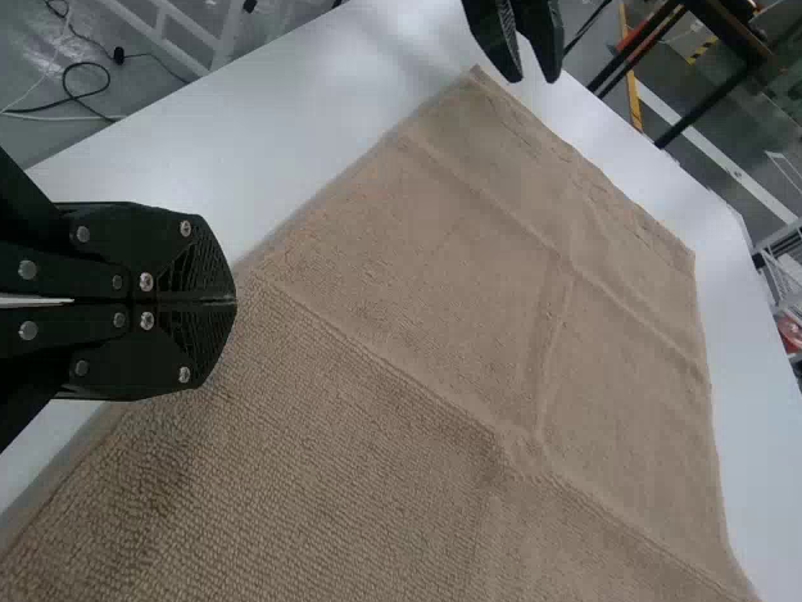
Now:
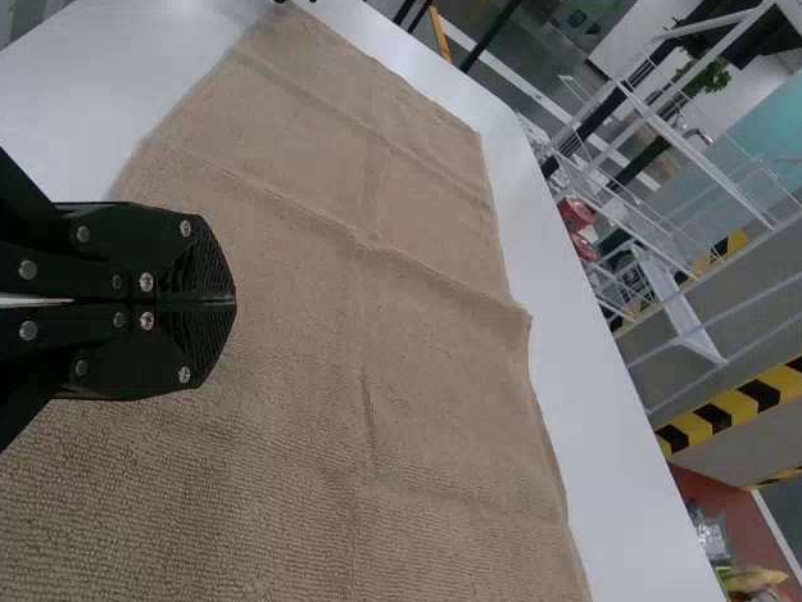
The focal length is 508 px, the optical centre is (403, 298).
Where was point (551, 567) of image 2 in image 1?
out of view
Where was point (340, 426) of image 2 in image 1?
out of view
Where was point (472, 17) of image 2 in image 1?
[671, 80]
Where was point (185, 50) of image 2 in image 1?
[333, 131]
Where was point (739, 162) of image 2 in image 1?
out of view
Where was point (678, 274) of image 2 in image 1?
out of view
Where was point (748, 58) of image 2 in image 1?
out of view
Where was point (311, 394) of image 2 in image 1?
out of view
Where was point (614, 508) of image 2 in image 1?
out of view
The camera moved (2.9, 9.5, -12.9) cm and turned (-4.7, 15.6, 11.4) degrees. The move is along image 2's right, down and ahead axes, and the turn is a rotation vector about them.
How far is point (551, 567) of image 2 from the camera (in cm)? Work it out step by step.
Match in image 1: out of view, so can't triangulate
Depth ≈ 30.6 cm
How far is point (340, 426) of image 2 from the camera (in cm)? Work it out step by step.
Match in image 1: out of view, so can't triangulate
Depth ≈ 27.7 cm
